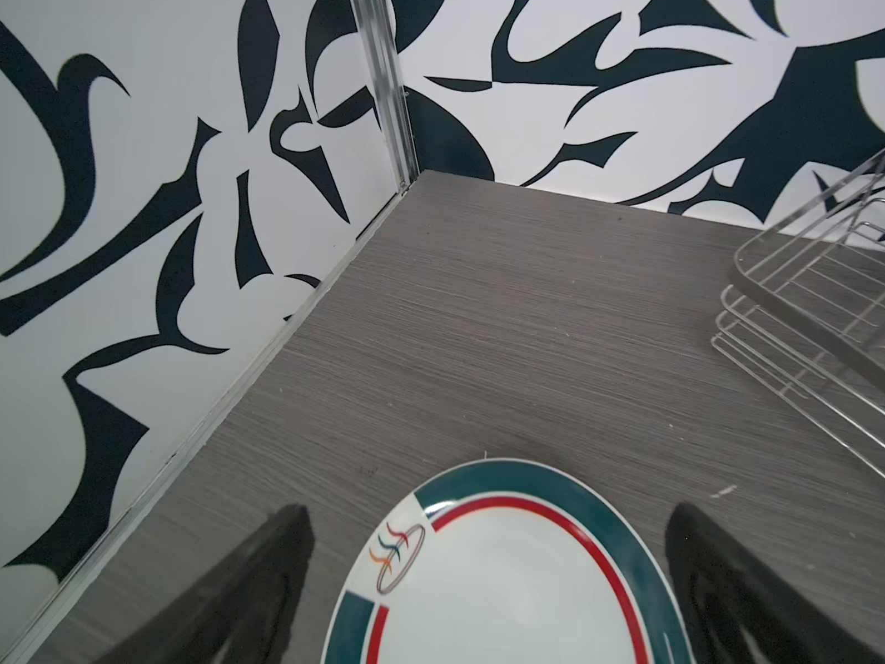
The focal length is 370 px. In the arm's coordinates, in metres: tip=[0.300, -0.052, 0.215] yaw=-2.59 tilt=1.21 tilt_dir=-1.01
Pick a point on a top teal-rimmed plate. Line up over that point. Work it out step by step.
Top teal-rimmed plate: at (513, 586)
Going straight down, the gripper lands at: (492, 621)
Error right in the image ≈ 0.014 m
Error up in the image ≈ 0.016 m
Image right, in the arm's axes = (cos(yaw), sin(yaw)) = (cos(-2.59), sin(-2.59)) = (-0.852, -0.524)
Image up, in the arm's axes = (-sin(yaw), cos(yaw)) = (0.524, -0.852)
Move = error right * image right + error up * image up = 0.014 * (-0.852, -0.524) + 0.016 * (0.524, -0.852) = (-0.004, -0.021) m
Target = tip + move = (0.300, -0.052) + (-0.004, -0.021) = (0.296, -0.073) m
Length of the move = sqrt((-0.004)^2 + (-0.021)^2) = 0.021 m
Already lined up (within 0.02 m)? 0.021 >= 0.02, so no
